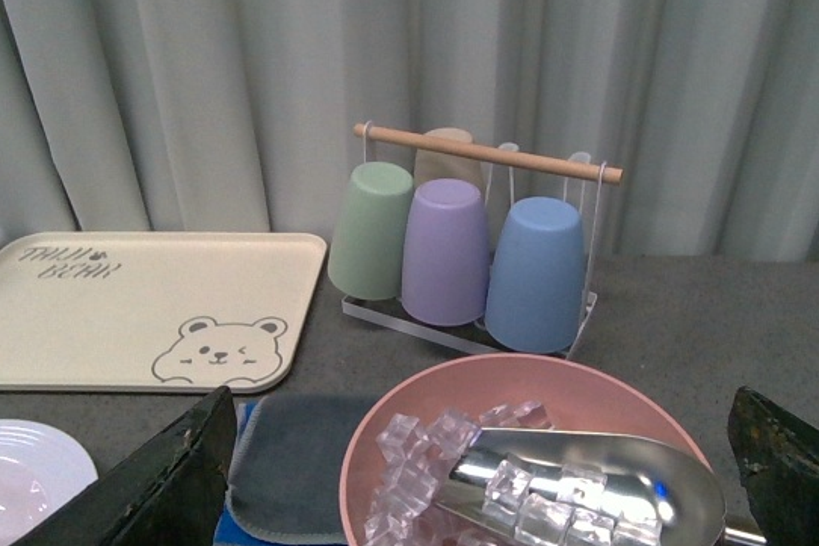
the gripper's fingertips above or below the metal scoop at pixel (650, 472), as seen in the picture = above
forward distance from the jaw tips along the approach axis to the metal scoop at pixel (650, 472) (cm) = 14.3
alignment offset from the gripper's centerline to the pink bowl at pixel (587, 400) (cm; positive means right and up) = [+10.0, -20.2]
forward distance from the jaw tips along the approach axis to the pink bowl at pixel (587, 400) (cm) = 22.1
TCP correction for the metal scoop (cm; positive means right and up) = [+11.2, -18.1]
